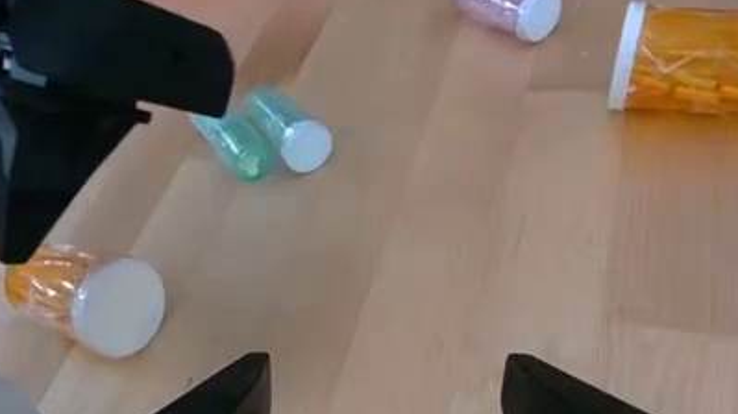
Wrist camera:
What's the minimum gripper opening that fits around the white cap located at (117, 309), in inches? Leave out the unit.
1.7
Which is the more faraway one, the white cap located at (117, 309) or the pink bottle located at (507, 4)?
pink bottle
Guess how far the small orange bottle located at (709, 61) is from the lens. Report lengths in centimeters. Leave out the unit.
25.2
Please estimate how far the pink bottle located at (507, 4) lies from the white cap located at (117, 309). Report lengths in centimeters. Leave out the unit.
26.5
